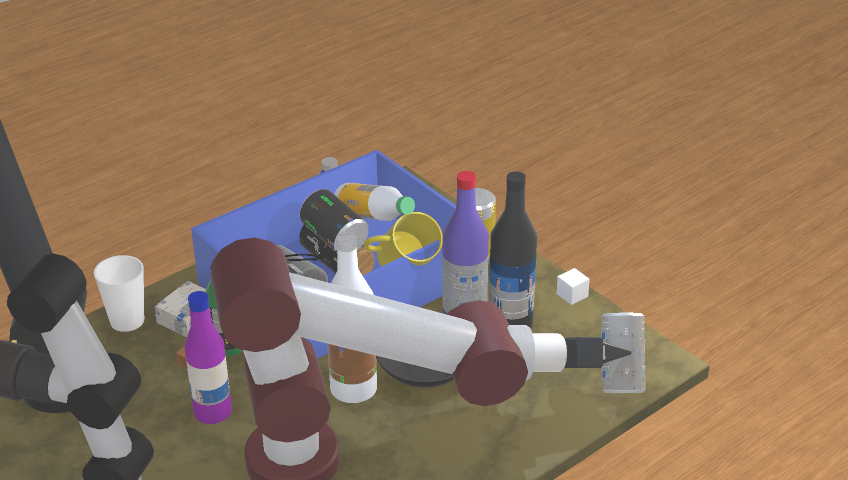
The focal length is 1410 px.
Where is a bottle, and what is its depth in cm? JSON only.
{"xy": [514, 256], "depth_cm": 226.7}
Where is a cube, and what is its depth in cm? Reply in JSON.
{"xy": [572, 286], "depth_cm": 241.6}
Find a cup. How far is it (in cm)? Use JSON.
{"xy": [122, 291], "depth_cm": 232.5}
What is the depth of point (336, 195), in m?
2.491
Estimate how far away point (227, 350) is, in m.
2.327
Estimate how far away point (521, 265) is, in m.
2.280
